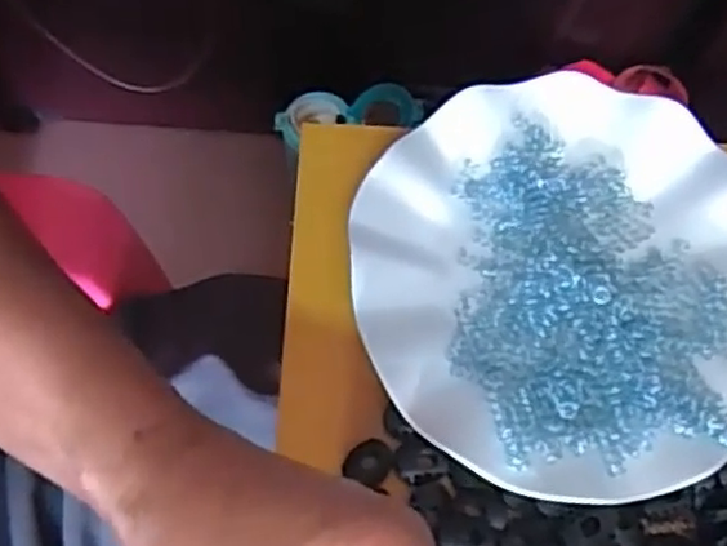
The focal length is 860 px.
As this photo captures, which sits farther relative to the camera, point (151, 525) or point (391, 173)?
point (391, 173)

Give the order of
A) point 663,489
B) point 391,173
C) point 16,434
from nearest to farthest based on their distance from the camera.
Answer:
1. point 16,434
2. point 663,489
3. point 391,173

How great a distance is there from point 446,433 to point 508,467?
2.8 centimetres

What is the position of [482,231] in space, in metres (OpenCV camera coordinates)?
(0.054, -0.019, 0.389)

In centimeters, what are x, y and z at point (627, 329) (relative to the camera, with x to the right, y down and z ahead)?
(11.1, 2.4, 36.5)

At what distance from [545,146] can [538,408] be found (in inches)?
4.74

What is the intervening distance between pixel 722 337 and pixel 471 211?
11.9 cm

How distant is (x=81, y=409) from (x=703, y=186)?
11.03 inches

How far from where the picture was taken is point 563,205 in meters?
0.39

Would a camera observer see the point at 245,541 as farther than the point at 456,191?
No

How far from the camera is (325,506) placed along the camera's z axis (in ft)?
0.83

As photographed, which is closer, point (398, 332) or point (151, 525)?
point (151, 525)

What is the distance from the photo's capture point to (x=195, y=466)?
0.847ft

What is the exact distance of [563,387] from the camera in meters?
0.36

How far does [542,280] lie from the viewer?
0.37 metres

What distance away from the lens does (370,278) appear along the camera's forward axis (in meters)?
0.37

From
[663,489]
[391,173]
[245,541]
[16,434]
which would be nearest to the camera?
[245,541]

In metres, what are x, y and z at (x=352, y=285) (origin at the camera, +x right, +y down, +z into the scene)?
(-0.005, 0.005, 0.365)

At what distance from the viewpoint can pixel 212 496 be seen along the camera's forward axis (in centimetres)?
25.1

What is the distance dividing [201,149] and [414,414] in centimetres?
66.4

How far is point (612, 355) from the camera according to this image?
362 mm

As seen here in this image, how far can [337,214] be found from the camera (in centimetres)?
39.0

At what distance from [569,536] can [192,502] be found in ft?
0.52
